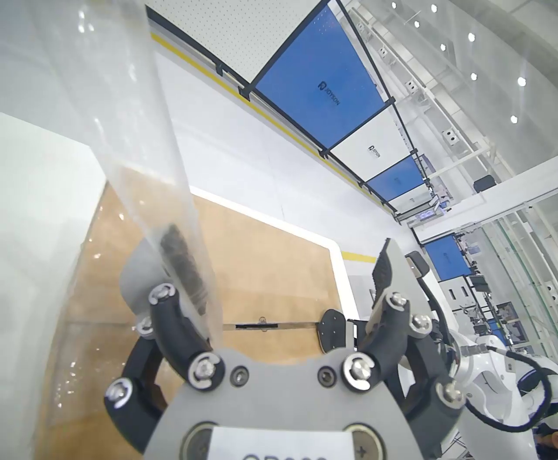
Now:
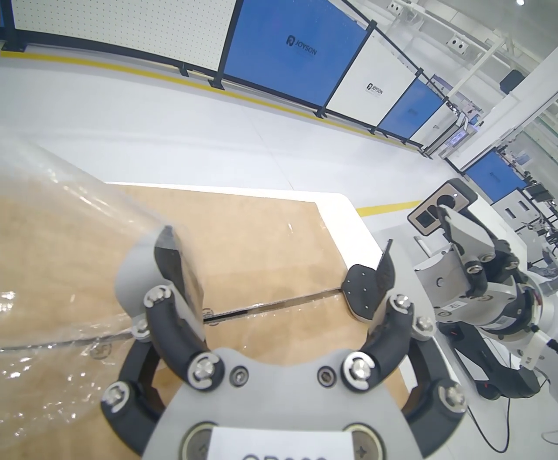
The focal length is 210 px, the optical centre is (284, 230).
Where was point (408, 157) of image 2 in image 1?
[382, 217]
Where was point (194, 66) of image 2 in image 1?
[231, 70]
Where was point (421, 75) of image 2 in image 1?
[414, 154]
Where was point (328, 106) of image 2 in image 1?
[332, 150]
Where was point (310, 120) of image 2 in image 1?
[314, 156]
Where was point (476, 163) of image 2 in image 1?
[435, 240]
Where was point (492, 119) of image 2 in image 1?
[459, 209]
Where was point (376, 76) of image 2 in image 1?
[379, 142]
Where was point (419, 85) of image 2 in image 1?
[409, 161]
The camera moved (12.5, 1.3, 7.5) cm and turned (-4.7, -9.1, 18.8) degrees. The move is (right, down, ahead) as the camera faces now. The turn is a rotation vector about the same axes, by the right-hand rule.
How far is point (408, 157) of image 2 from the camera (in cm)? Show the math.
Match in image 1: (382, 217)
Lens distortion: small
Corrected for the turn = (382, 217) rotated by (4.7, 9.1, -18.8) degrees = (414, 158)
Shift in x = 414 - 408 = 6 px, too small to triangulate
Depth ≈ 400.3 cm
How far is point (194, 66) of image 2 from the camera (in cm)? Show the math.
Match in image 1: (231, 70)
Lens distortion: too large to triangulate
Depth ≈ 182.9 cm
